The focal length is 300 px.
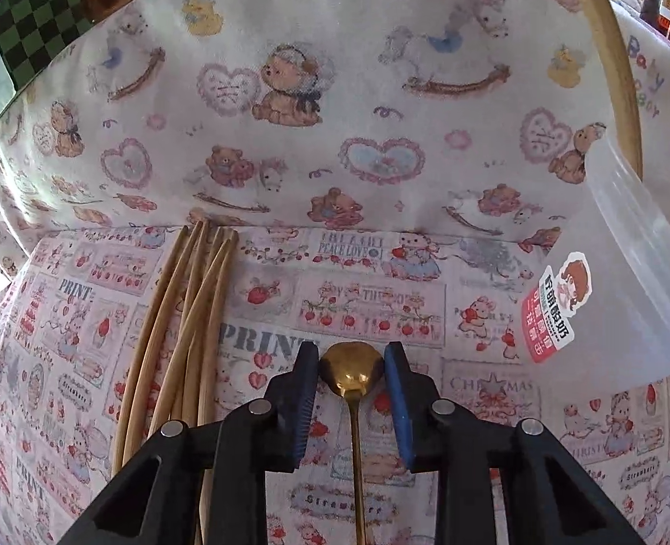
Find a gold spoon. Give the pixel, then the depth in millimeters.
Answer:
(351, 371), 108 millimeters

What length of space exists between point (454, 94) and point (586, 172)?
2.09 inches

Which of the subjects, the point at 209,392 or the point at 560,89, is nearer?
the point at 560,89

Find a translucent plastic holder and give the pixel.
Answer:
(642, 257)

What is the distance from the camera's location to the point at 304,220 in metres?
0.160

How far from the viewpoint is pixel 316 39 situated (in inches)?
2.99

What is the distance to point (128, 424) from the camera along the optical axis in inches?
4.30

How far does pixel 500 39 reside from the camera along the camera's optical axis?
2.49 inches

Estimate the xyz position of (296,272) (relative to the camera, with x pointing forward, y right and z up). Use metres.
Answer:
(0.156, -0.020, 0.000)

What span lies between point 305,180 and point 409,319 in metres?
0.082

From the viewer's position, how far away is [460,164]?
0.113 m

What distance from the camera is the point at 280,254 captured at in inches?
6.38

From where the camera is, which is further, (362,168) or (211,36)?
(362,168)

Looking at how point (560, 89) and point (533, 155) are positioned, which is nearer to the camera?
point (560, 89)

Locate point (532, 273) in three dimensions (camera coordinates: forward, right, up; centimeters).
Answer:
(14.2, 11.1, -0.1)

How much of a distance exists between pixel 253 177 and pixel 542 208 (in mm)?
146

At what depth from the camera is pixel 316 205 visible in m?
0.150

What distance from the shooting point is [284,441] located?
68mm

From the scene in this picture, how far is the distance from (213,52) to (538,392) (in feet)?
0.656
